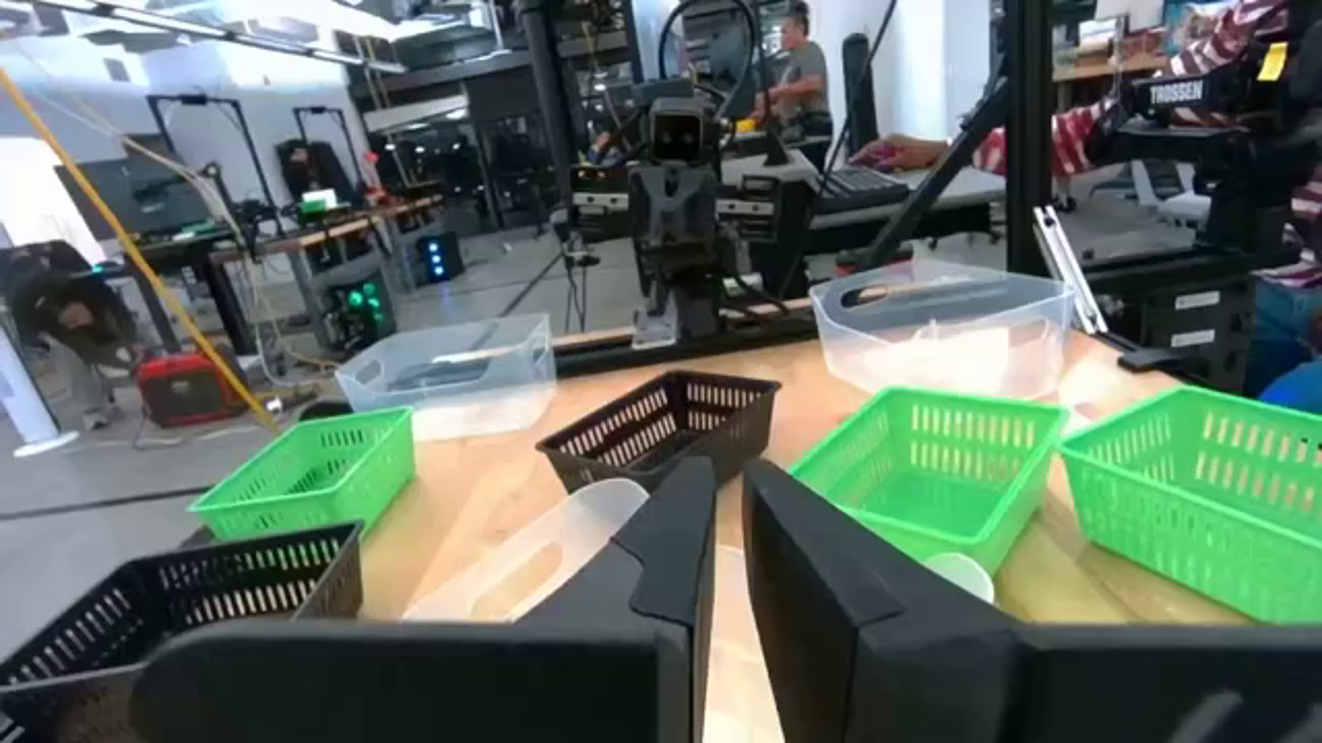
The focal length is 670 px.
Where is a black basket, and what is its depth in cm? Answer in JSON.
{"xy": [695, 413], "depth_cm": 56.4}
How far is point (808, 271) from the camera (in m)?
1.083
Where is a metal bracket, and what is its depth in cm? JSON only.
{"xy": [1058, 250], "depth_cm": 66.8}
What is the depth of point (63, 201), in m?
4.083
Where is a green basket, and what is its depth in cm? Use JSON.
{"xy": [1194, 471], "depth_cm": 37.9}
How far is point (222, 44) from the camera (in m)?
3.808
